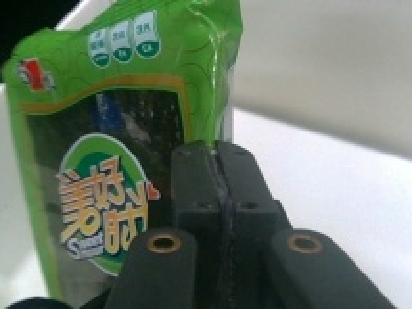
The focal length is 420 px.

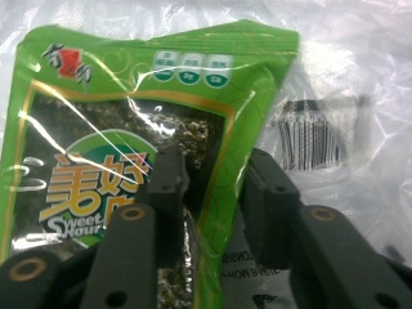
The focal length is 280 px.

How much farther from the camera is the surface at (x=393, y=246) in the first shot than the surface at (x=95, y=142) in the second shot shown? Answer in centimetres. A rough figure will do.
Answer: 6 cm
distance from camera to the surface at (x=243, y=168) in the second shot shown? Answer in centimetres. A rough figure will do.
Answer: 8 cm
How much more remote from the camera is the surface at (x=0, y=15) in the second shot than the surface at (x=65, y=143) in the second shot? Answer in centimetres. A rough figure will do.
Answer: 3 cm
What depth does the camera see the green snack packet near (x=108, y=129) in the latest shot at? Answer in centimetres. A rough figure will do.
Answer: 11 cm
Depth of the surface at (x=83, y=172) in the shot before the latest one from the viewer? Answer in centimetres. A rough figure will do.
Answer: 14 cm
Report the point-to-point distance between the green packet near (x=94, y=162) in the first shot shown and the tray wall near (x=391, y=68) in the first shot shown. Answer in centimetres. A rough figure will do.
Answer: 12 cm
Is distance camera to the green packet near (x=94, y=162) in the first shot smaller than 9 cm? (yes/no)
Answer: no
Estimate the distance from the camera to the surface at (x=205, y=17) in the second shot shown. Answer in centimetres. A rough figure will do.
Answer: 12 cm
